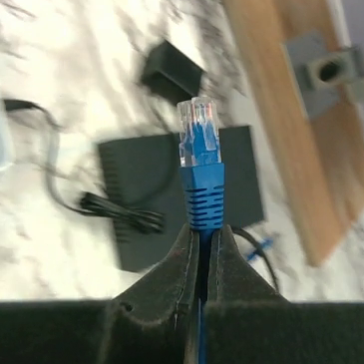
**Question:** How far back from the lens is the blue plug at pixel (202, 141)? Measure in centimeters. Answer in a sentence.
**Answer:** Seen from the camera, the blue plug at pixel (202, 141) lies at a depth of 13 centimeters.

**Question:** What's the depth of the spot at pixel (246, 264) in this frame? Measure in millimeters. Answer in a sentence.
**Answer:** From where the picture was taken, the spot at pixel (246, 264) is about 101 millimeters away.

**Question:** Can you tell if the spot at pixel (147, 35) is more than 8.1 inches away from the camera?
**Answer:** yes

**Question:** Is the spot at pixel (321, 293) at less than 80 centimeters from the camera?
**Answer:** yes

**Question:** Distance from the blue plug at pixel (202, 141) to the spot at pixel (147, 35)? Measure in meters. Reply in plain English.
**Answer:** Straight-line distance, the spot at pixel (147, 35) to the blue plug at pixel (202, 141): 0.25 meters.

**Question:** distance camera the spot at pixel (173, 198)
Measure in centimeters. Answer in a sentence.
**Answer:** The camera sees the spot at pixel (173, 198) at a depth of 32 centimeters.

